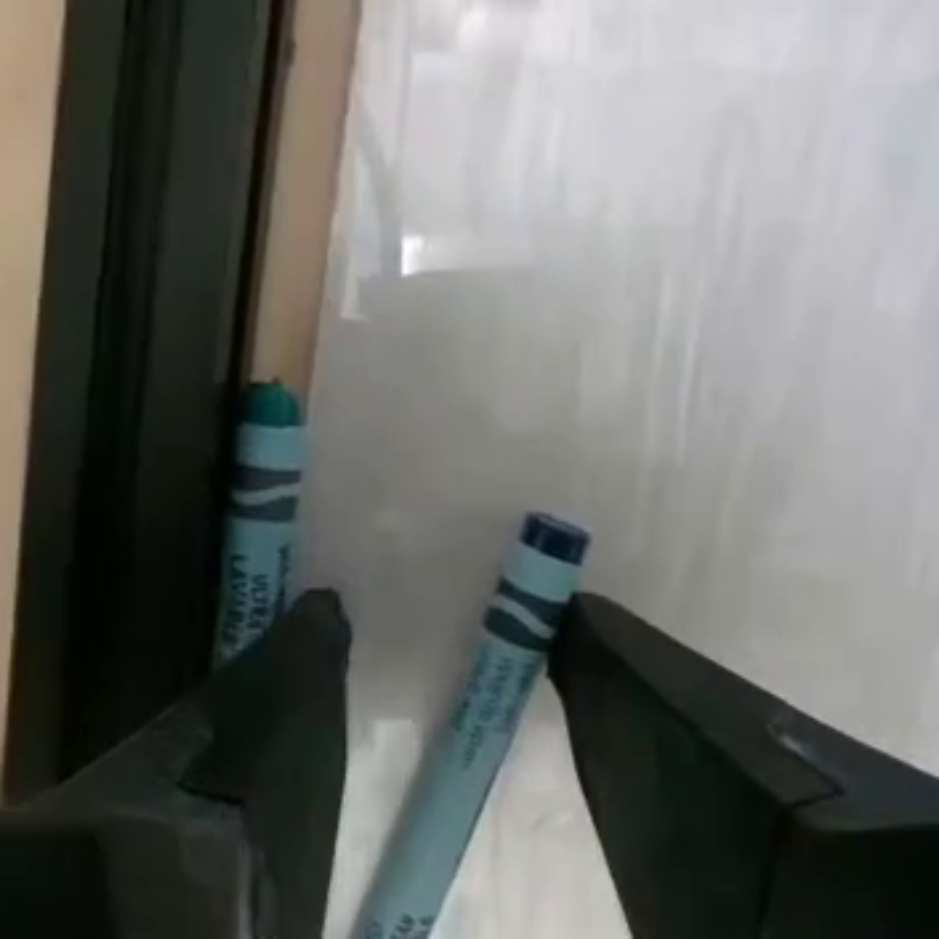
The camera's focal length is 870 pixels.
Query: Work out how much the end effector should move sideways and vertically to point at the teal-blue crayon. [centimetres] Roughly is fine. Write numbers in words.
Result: Left zero centimetres; down one centimetre.
